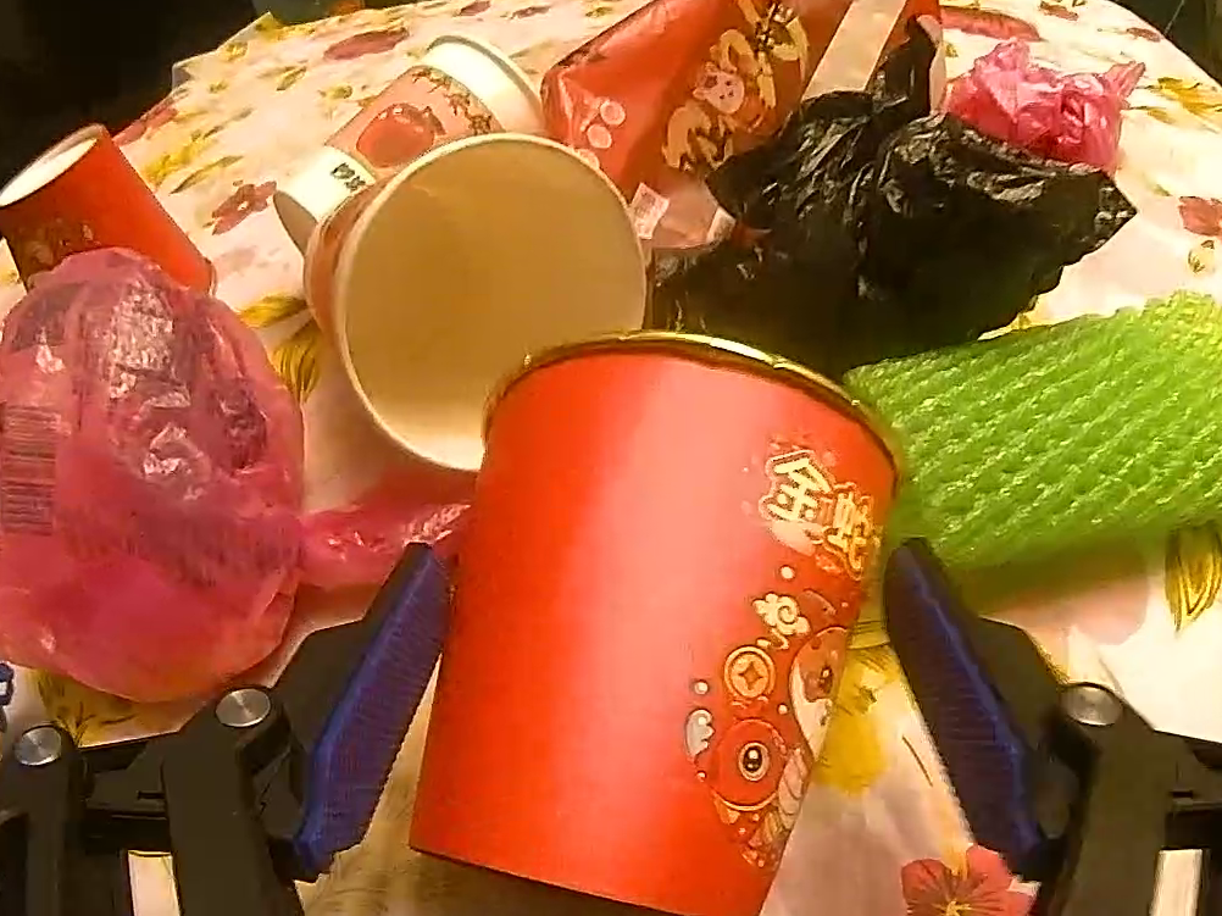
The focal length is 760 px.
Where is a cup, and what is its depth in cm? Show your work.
Position in the image: (493, 251)
Opposite edges: (356, 390), (603, 174)
Span in the image = √((603 - 356)² + (390 - 174)²) = 328 px
True span ≈ 6.8 cm
Distance from the camera = focal length · true span / span in the image = 760 · 6.8 / 328 = 15.8 cm
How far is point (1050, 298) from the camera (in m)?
0.206
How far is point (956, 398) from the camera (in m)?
0.140
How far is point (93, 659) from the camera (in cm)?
11.6
